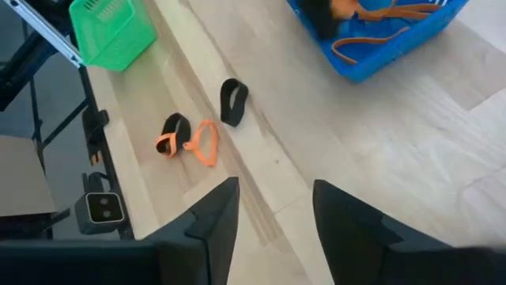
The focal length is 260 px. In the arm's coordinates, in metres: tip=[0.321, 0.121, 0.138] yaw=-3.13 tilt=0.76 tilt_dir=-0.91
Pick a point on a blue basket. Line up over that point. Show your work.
Blue basket: pixel (428, 28)
Going straight down, the gripper lands at: (345, 195)
Offset right in the image ≈ 0.075 m
Offset up in the image ≈ 0.121 m
Image right, in the arm's axes = (cos(yaw), sin(yaw)) = (cos(-3.13), sin(-3.13)) = (-1.000, -0.012)
Image up, in the arm's axes = (-sin(yaw), cos(yaw)) = (0.012, -1.000)
Move = offset right * image right + offset up * image up = 0.075 * (-1.000, -0.012) + 0.121 * (0.012, -1.000) = (-0.074, -0.122) m
New position = tip + move = (0.321, 0.121) + (-0.074, -0.122) = (0.247, -0.001) m
Length of the move = sqrt((-0.074)^2 + (-0.122)^2) = 0.143 m
Lined up before moving (within 0.02 m)? 0.143 >= 0.02, so no
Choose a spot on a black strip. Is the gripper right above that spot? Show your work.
Black strip: pixel (232, 113)
Going straight down, the gripper lands at: (345, 195)
Offset right in the image ≈ -0.112 m
Offset up in the image ≈ 0.091 m
Image right, in the arm's axes = (cos(yaw), sin(yaw)) = (cos(-3.13), sin(-3.13)) = (-1.000, -0.012)
Image up, in the arm's axes = (-sin(yaw), cos(yaw)) = (0.012, -1.000)
Move = offset right * image right + offset up * image up = -0.112 * (-1.000, -0.012) + 0.091 * (0.012, -1.000) = (0.113, -0.090) m
New position = tip + move = (0.321, 0.121) + (0.113, -0.090) = (0.434, 0.031) m
Length of the move = sqrt(0.113^2 + (-0.090)^2) = 0.144 m
Lined up (within 0.02 m)? 0.144 >= 0.02, so no
